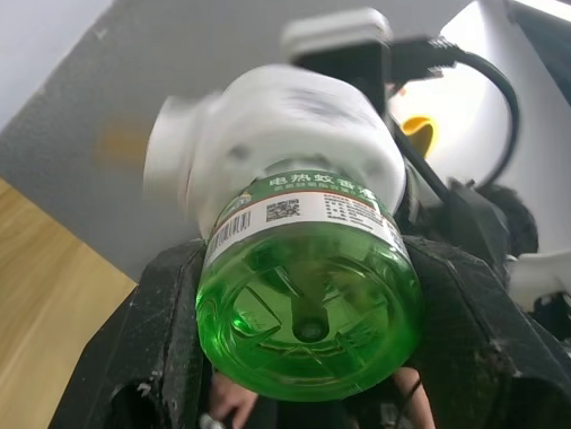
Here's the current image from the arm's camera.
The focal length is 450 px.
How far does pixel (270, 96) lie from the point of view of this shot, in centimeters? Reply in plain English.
From the lens, pixel (270, 96) is about 11.7 cm away.
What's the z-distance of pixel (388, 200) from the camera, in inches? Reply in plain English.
The distance between the lens and pixel (388, 200) is 4.5 in.
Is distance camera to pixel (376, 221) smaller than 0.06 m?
no
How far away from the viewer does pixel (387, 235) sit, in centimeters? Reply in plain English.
Seen from the camera, pixel (387, 235) lies at a depth of 7.9 cm.
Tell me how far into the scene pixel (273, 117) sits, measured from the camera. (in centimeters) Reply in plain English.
Pixel (273, 117) is at a depth of 10.8 cm.
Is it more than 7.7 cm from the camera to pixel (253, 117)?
yes
